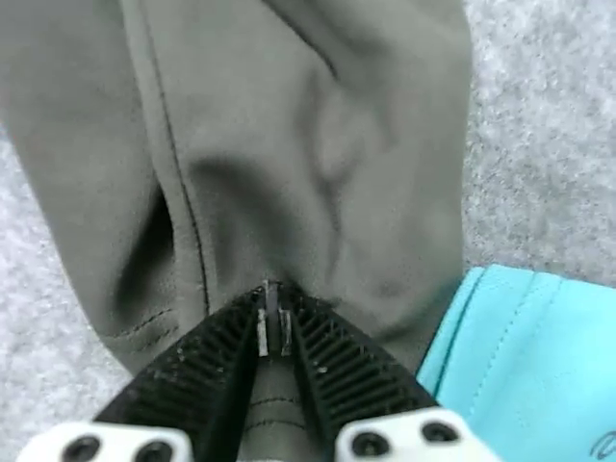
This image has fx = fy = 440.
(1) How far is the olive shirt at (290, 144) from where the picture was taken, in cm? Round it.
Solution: 13 centimetres.
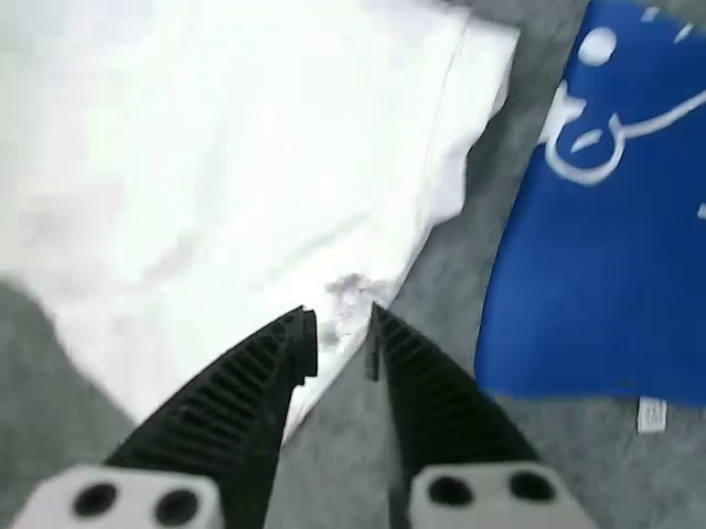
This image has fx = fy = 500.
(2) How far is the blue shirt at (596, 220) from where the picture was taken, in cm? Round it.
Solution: 20 centimetres.
